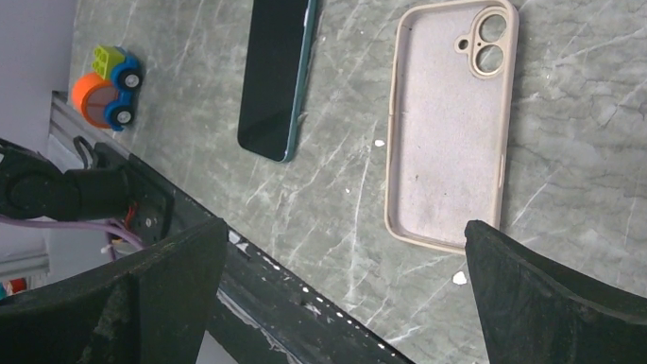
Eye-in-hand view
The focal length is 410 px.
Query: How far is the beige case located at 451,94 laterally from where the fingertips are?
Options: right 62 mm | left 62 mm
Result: right 62 mm
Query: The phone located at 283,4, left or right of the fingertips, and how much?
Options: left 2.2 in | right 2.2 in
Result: left 2.2 in
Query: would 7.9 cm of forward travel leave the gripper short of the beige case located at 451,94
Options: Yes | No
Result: Yes
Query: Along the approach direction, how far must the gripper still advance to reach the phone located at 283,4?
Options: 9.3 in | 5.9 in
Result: 9.3 in
